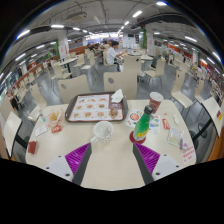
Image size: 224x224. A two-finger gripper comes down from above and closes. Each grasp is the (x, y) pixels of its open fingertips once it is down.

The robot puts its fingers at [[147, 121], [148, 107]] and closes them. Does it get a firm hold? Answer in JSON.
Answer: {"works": true}

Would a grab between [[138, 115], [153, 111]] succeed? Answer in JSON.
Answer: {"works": true}

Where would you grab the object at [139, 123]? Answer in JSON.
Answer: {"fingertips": [[138, 111], [155, 118]]}

